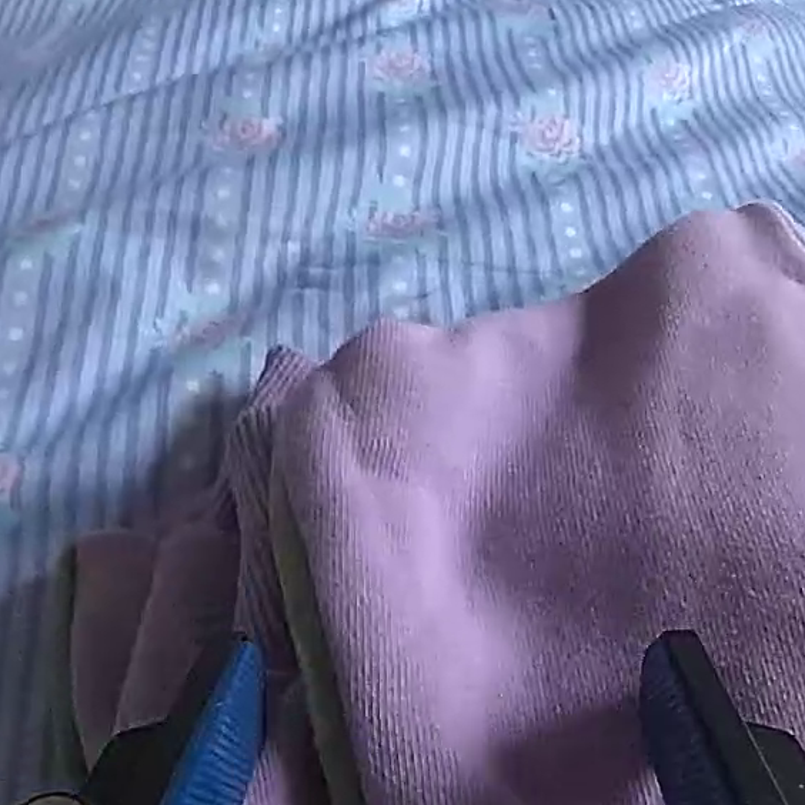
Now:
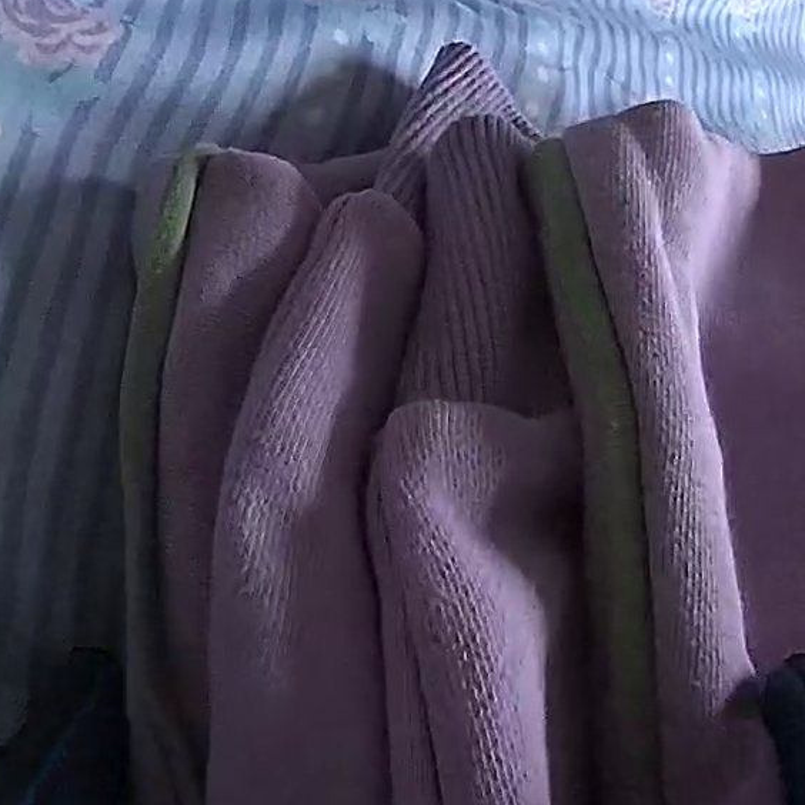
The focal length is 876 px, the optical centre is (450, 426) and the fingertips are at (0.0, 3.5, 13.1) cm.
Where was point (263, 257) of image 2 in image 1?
[124, 607]
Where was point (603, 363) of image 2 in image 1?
[304, 613]
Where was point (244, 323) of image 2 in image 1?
[107, 660]
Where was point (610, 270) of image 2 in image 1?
[304, 522]
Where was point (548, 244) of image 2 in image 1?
[272, 518]
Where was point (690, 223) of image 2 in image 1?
[401, 436]
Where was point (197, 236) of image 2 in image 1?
[79, 611]
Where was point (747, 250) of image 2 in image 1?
[560, 402]
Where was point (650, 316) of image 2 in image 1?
[334, 551]
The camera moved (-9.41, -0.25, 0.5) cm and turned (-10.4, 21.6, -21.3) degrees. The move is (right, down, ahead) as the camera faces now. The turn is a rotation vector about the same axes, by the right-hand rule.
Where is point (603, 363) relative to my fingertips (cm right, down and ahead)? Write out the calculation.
Same point in image 1: (304, 613)
Lens distortion: small
Corrected for the turn = (304, 613) rotated by (10.4, -21.6, 21.3) degrees = (-104, 328)
Shift in x = -104 - 603 = -707 px
Pixels from centre = -104 - 450 = -554 px
Depth = (focal length * move right - pixels from centre * move ahead) / shift = (876 * (-9.41) - (-554) * 0.5) / (-707) = (-8243.16 - (-277)) / (-707) = -7966.16 / (-707) = 11.3 cm
Right of the camera = (x - centre x) * depth / focal length = (603 - 450) * 11.3 / 876 = 2.0 cm
Down from the camera = (y - centre y) * depth / focal length = (363 - 426) * 11.3 / 876 = -0.8 cm
From the fingertips = (right, down, depth) - fingertips = (2.0, -0.8, 11.3) - (0.0, 3.5, 13.1) = (2.0, -4.3, -1.8) cm
Is that point where the fingertips would close? no
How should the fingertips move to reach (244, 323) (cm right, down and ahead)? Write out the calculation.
Same point in image 1: (107, 660)
Lens distortion: too large to triangulate
Depth by eye: about 11.1 cm
Right of the camera = (x - centre x) * depth / focal length = (244 - 450) * 11.1 / 876 = -2.6 cm
Down from the camera = (y - centre y) * depth / focal length = (323 - 426) * 11.1 / 876 = -1.3 cm
From the fingertips = (right, down, depth) - fingertips = (-2.6, -1.3, 11.1) - (0.0, 3.5, 13.1) = (-2.6, -4.8, -2.0) cm
Is that point where the fingertips would close? no
